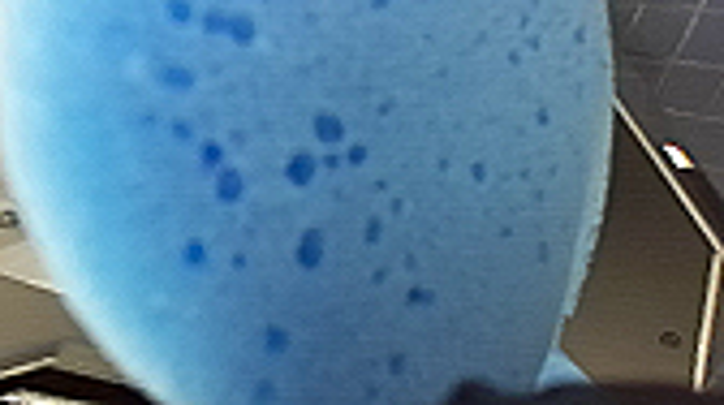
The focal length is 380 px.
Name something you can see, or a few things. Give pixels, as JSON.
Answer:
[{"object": "blue sponge", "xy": [316, 196]}]

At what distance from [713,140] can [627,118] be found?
328 millimetres

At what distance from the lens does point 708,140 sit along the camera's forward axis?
42.1cm

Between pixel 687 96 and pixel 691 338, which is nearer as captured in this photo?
pixel 691 338

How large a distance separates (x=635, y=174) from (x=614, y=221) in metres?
0.030

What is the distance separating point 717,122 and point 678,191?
0.313 meters

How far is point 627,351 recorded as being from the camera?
24.5 cm

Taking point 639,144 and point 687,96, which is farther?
point 687,96

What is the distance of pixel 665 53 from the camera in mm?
411

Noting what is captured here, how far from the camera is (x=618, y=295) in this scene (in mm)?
235

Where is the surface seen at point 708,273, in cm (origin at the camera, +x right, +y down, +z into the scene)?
(20.4, 3.9, 21.2)

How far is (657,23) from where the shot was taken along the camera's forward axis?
40.4 cm

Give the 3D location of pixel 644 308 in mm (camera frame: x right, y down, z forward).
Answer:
(181, 63, 232)

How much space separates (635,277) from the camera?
228 millimetres

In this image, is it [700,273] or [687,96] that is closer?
[700,273]

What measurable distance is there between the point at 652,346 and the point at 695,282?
2.00 inches

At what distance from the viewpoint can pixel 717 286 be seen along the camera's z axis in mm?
213

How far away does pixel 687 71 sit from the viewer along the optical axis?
409 millimetres
